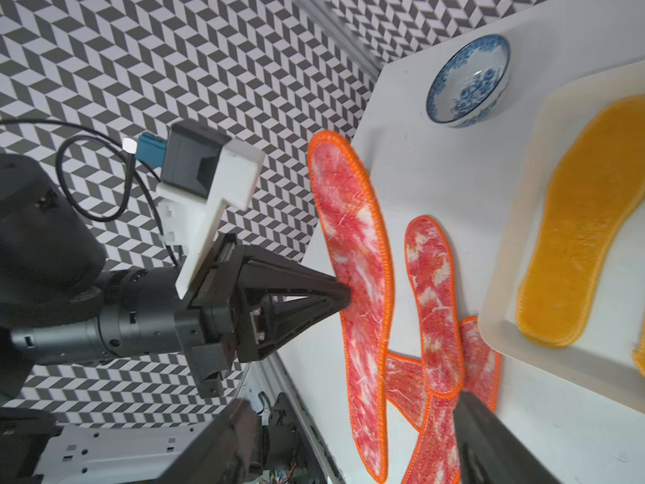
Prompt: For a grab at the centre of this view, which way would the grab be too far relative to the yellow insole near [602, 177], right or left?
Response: left

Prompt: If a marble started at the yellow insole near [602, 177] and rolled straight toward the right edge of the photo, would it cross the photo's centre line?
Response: no

